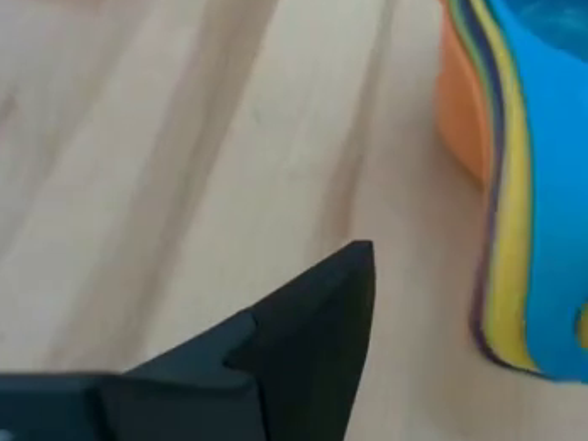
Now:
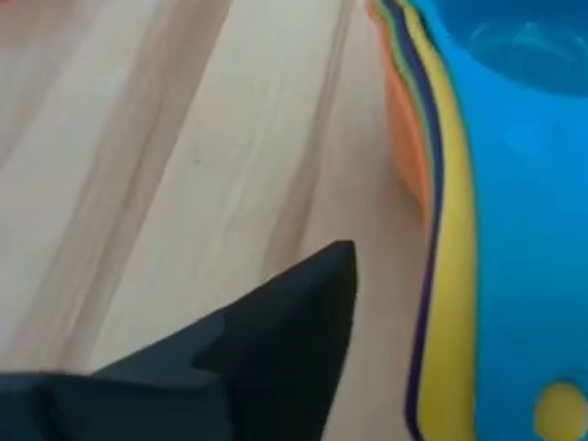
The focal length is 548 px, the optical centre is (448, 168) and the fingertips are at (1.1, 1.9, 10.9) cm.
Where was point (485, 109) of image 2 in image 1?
[542, 78]
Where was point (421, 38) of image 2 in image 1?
[484, 13]
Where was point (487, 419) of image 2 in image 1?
[536, 330]
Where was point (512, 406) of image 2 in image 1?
[557, 319]
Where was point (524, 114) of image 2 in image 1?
[578, 81]
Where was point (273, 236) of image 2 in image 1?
[329, 193]
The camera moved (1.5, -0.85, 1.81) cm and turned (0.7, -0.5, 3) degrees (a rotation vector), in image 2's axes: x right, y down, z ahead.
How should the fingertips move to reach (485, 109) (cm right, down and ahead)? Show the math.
In image 1: (542, 78)
Lens distortion: small
With the camera's turn undone = (542, 78) rotated by (-0.7, 0.5, -3) degrees = (542, 80)
Parallax in x = 542 - 485 = 57 px
Pixels from centre = 542 - 448 = 94 px
Depth = (focal length * move right - pixels from centre * move ahead) / parallax = (548 * 1.5 - 94 * 1.81) / 57 = (822 - 170.14) / 57 = 651.86 / 57 = 11.4 cm
Right of the camera = (x - centre x) * depth / focal length = (485 - 448) * 11.4 / 548 = 0.8 cm
Down from the camera = (y - centre y) * depth / focal length = (109 - 168) * 11.4 / 548 = -1.2 cm
From the fingertips = (right, down, depth) - fingertips = (0.8, -1.2, 11.4) - (1.1, 1.9, 10.9) = (-0.3, -3.1, 0.5) cm
If I closed now, would that point be between the fingertips? no
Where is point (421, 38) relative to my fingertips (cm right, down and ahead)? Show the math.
In image 1: (484, 13)
Lens distortion: small
With the camera's turn undone = (484, 13) rotated by (-0.7, 0.5, -3) degrees = (481, 18)
Parallax in x = 481 - 421 = 60 px
Pixels from centre = 481 - 448 = 33 px
Depth = (focal length * move right - pixels from centre * move ahead) / parallax = (548 * 1.5 - 33 * 1.81) / 60 = (822 - 59.73) / 60 = 762.27 / 60 = 12.7 cm
Right of the camera = (x - centre x) * depth / focal length = (421 - 448) * 12.7 / 548 = -0.6 cm
Down from the camera = (y - centre y) * depth / focal length = (38 - 168) * 12.7 / 548 = -3.0 cm
From the fingertips = (right, down, depth) - fingertips = (-0.6, -3.0, 12.7) - (1.1, 1.9, 10.9) = (-1.7, -4.9, 1.8) cm
If I closed now, would that point be between the fingertips? no
